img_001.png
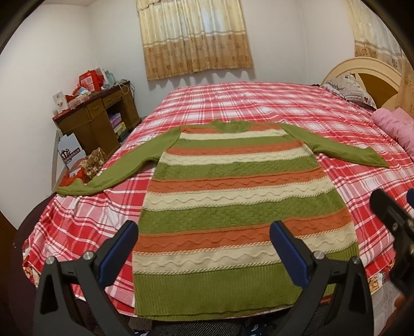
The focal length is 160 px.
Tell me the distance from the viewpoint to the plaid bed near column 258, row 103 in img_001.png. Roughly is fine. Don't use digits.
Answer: sixty-six centimetres
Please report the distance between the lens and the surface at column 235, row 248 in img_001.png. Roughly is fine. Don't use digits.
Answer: twenty centimetres
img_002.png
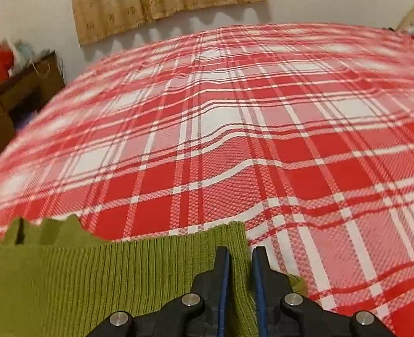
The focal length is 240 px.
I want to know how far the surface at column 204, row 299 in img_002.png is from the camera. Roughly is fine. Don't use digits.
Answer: seven centimetres
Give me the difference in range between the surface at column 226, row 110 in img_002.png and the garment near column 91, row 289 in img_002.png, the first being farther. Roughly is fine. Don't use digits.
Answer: fourteen centimetres
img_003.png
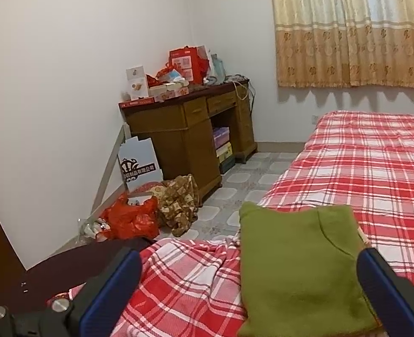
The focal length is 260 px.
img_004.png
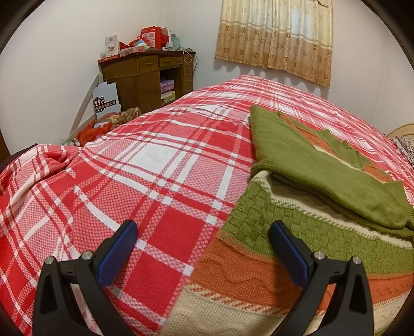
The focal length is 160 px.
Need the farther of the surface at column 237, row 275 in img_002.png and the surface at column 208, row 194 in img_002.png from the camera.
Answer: the surface at column 208, row 194 in img_002.png
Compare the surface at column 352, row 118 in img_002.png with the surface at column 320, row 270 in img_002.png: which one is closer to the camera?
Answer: the surface at column 320, row 270 in img_002.png
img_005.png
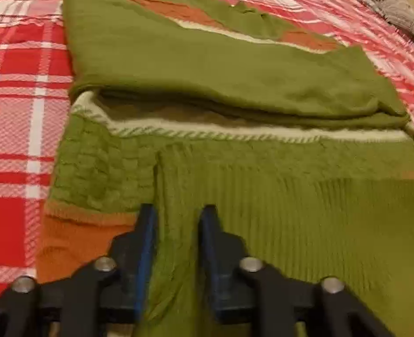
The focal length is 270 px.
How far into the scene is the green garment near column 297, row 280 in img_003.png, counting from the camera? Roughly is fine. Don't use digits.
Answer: twenty-seven centimetres
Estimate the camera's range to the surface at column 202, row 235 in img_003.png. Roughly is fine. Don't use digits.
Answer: one hundred thirty-eight centimetres
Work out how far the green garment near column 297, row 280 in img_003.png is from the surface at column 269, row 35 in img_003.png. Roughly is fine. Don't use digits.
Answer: two hundred twenty-five centimetres
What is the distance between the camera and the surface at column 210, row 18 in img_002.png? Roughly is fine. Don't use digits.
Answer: one hundred forty-five centimetres
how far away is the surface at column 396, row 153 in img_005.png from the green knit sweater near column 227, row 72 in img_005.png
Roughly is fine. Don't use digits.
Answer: nineteen centimetres
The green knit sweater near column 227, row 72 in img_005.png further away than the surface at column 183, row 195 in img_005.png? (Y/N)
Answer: Y
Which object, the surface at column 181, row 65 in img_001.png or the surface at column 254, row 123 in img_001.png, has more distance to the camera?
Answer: the surface at column 181, row 65 in img_001.png
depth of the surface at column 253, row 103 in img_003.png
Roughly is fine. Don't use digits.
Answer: two hundred thirty-eight centimetres
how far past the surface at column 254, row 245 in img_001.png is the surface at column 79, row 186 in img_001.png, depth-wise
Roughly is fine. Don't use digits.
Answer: thirteen centimetres
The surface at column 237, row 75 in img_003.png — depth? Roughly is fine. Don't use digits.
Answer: two hundred thirty-four centimetres
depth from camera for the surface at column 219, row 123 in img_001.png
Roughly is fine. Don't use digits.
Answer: fifty centimetres
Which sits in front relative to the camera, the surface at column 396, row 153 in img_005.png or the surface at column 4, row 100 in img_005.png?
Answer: the surface at column 4, row 100 in img_005.png
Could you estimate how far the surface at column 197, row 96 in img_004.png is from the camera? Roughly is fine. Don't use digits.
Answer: thirty-six centimetres
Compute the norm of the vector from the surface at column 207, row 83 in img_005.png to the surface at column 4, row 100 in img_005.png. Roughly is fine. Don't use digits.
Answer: twelve centimetres
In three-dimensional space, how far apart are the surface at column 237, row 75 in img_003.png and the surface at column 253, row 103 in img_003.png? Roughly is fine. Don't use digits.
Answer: thirty-two centimetres
